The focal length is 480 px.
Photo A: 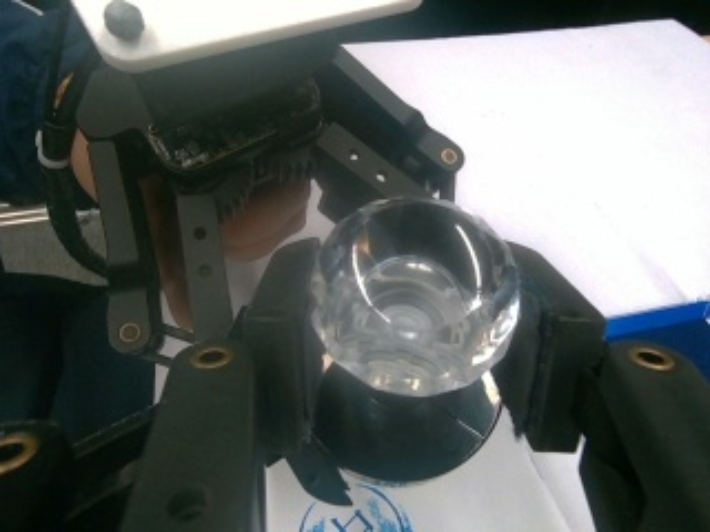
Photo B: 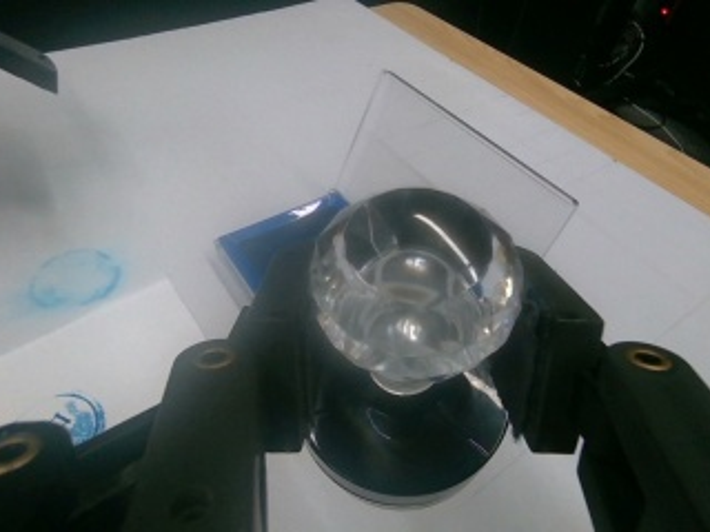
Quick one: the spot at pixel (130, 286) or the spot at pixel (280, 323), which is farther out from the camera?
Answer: the spot at pixel (130, 286)
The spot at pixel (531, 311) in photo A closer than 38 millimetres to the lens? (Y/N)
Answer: N
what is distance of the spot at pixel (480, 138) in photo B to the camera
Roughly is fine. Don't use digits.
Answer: two hundred thirty-eight millimetres
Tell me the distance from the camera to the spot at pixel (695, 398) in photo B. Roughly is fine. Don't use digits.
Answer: sixty millimetres
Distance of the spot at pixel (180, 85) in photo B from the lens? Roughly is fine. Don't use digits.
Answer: four hundred twenty-nine millimetres
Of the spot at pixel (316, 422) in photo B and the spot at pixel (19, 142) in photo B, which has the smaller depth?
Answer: the spot at pixel (316, 422) in photo B
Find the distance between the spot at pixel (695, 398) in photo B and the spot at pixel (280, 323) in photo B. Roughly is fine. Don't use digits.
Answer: fifty-eight millimetres
